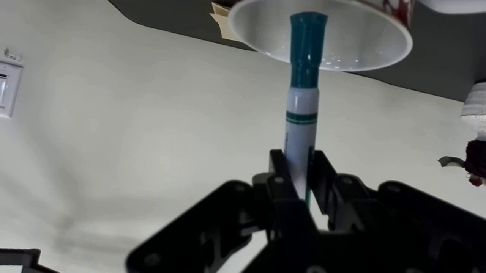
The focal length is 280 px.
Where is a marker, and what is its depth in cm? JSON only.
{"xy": [308, 22], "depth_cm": 13.0}
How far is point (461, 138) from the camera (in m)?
0.612
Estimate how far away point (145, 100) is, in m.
0.639
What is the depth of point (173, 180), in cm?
64.2
